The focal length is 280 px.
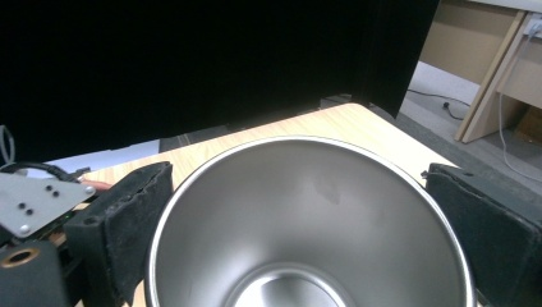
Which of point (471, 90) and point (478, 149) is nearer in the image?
point (478, 149)

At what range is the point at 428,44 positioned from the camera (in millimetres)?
1647

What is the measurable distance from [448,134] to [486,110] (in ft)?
0.799

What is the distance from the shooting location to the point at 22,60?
685 millimetres

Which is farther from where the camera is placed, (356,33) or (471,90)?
(471,90)

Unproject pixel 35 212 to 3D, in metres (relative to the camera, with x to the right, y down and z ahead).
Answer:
(-0.189, 0.047, 0.222)

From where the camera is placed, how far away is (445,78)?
2310 mm

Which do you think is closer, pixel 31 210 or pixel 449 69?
pixel 31 210

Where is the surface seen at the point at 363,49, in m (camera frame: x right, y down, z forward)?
(0.394, -0.441, 1.161)

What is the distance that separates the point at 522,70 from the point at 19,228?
1813 mm

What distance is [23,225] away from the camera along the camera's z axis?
215mm

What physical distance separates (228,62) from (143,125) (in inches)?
13.65

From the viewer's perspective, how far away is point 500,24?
1313mm

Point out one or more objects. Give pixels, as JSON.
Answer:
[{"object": "bowl", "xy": [307, 224]}]

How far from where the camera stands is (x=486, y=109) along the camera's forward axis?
1.477 metres

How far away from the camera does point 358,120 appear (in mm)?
545

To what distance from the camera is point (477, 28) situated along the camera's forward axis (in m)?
1.399

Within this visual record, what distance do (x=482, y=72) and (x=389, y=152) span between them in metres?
1.393
